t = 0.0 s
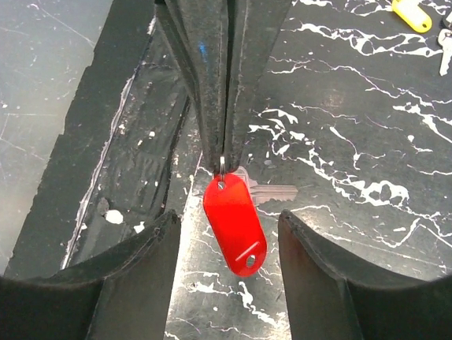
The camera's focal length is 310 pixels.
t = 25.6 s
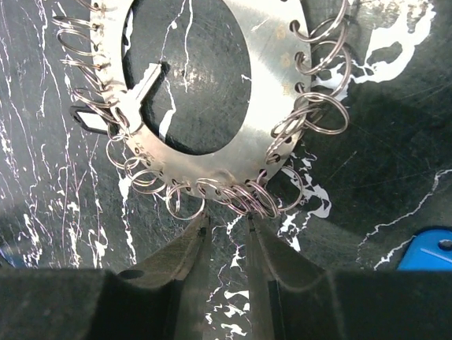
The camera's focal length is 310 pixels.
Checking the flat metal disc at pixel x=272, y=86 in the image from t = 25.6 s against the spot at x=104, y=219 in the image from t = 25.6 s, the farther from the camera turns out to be the spot at x=104, y=219 in the image from t = 25.6 s.
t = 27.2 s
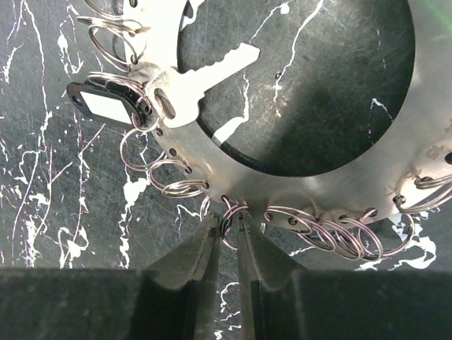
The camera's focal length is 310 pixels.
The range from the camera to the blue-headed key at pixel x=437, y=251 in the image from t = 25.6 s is 12.2 cm.
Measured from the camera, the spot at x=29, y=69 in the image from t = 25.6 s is 24.4 cm away.
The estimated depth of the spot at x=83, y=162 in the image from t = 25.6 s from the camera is 25.6 cm.
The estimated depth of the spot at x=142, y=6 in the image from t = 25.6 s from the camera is 15.8 cm.
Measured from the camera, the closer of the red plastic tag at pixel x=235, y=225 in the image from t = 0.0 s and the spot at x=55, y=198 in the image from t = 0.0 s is the red plastic tag at pixel x=235, y=225 in the image from t = 0.0 s.
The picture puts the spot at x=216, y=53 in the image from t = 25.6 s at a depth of 14.5 cm.
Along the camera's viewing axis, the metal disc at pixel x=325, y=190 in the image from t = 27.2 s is 12.7 cm out.
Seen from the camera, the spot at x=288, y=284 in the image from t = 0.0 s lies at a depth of 11.7 cm.
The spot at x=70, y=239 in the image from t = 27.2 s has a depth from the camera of 24.7 cm.
